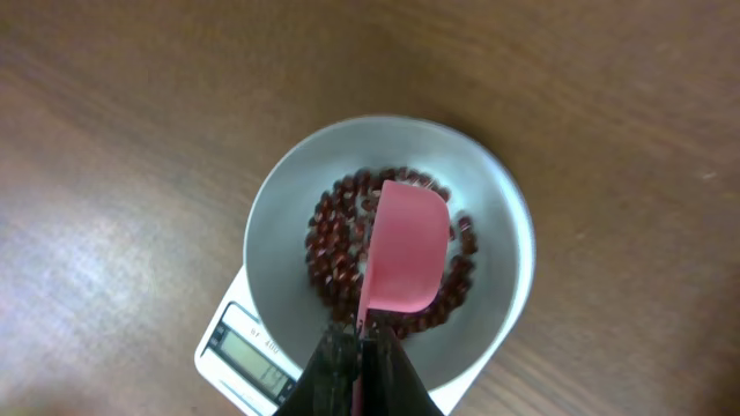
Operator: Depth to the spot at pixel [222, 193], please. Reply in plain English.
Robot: It's about 27.4 cm away.
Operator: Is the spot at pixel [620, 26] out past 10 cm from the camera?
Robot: yep
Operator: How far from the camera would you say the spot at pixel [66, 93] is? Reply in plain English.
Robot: Approximately 31.3 cm.
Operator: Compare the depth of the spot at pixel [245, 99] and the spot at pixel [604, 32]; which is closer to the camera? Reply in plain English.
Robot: The spot at pixel [604, 32] is closest.
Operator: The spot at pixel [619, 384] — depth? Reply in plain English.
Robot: That's 21.0 cm.
